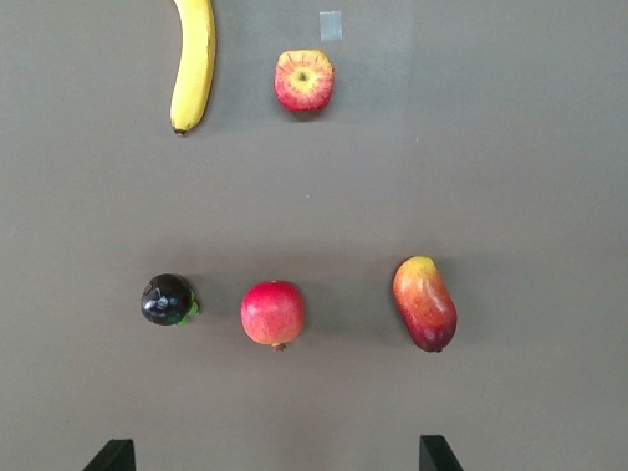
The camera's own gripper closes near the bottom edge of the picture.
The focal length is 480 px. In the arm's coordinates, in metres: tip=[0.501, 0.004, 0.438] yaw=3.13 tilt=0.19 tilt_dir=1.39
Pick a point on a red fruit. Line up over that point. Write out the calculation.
Red fruit: pixel (272, 307)
Spot straight below the gripper: (313, 219)
Offset right in the image ≈ -0.046 m
Offset up in the image ≈ -0.092 m
Image right, in the arm's axes = (cos(yaw), sin(yaw)) = (cos(3.13), sin(3.13)) = (-1.000, 0.012)
Image up, in the arm's axes = (-sin(yaw), cos(yaw)) = (-0.012, -1.000)
Move = offset right · image right + offset up · image up = -0.046 · (-1.000, 0.012) + (-0.092) · (-0.012, -1.000) = (0.047, 0.091) m
Goal = tip + move = (0.501, 0.004) + (0.047, 0.091) = (0.548, 0.095) m
Length of the move = √(0.047² + 0.091²) = 0.102 m
Lined up before moving (within 0.02 m)? 0.102 ≥ 0.02, so no
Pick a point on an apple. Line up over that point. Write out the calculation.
Apple: pixel (305, 73)
Spot straight below the gripper: (313, 219)
Offset right in the image ≈ -0.005 m
Offset up in the image ≈ 0.162 m
Image right, in the arm's axes = (cos(yaw), sin(yaw)) = (cos(3.13), sin(3.13)) = (-1.000, 0.012)
Image up, in the arm's axes = (-sin(yaw), cos(yaw)) = (-0.012, -1.000)
Move = offset right · image right + offset up · image up = -0.005 · (-1.000, 0.012) + 0.162 · (-0.012, -1.000) = (0.003, -0.162) m
Goal = tip + move = (0.501, 0.004) + (0.003, -0.162) = (0.504, -0.158) m
Length of the move = √(0.003² + (-0.162)²) = 0.162 m
Lined up before moving (within 0.02 m)? 0.162 ≥ 0.02, so no
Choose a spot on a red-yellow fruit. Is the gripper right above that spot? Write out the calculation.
Red-yellow fruit: pixel (424, 303)
Spot straight below the gripper: (313, 219)
Offset right in the image ≈ 0.130 m
Offset up in the image ≈ -0.092 m
Image right, in the arm's axes = (cos(yaw), sin(yaw)) = (cos(3.13), sin(3.13)) = (-1.000, 0.012)
Image up, in the arm's axes = (-sin(yaw), cos(yaw)) = (-0.012, -1.000)
Move = offset right · image right + offset up · image up = 0.130 · (-1.000, 0.012) + (-0.092) · (-0.012, -1.000) = (-0.129, 0.094) m
Goal = tip + move = (0.501, 0.004) + (-0.129, 0.094) = (0.372, 0.098) m
Length of the move = √((-0.129)² + 0.094²) = 0.160 m
Lined up (within 0.02 m)? 0.160 ≥ 0.02, so no
